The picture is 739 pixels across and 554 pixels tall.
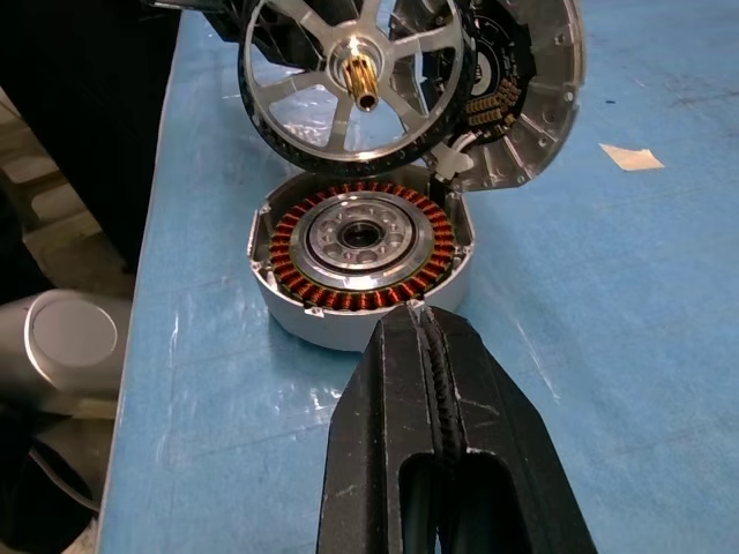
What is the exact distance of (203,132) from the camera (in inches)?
12.34

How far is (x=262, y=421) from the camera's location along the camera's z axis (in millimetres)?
172

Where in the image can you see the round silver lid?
[525, 104]

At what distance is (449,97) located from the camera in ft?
0.57

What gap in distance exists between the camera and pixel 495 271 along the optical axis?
0.21 m

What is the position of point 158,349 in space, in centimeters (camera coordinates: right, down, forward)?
(-8.8, 2.9, 19.7)

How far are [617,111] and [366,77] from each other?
231mm

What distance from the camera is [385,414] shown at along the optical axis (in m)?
0.07

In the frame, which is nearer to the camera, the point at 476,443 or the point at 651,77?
the point at 476,443

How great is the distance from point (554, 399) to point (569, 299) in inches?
2.04

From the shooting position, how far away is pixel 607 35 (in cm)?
39.3

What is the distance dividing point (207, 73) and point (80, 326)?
0.737 feet

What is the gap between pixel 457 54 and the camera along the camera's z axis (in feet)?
0.55

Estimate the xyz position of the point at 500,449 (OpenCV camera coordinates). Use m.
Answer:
(0.018, 0.022, 0.061)

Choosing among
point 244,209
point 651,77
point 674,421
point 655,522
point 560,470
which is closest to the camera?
point 560,470

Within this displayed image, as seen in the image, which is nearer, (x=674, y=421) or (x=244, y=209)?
(x=674, y=421)

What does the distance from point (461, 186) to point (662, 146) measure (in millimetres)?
169

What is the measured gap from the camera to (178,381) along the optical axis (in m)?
0.19
